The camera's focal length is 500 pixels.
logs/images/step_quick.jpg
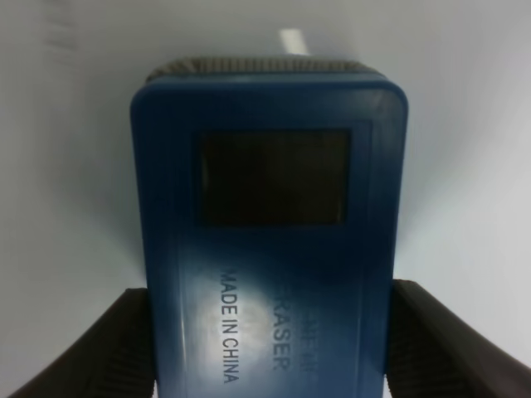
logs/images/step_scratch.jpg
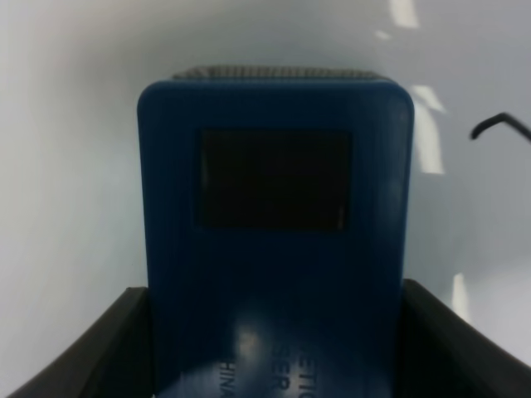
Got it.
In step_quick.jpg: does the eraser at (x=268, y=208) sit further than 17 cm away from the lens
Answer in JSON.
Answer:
{"answer": false}
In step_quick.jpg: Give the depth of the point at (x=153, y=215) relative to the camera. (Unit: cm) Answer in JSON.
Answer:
{"answer_cm": 9.7}
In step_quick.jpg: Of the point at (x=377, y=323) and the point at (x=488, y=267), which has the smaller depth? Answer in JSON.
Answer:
{"answer": "point at (x=377, y=323)"}
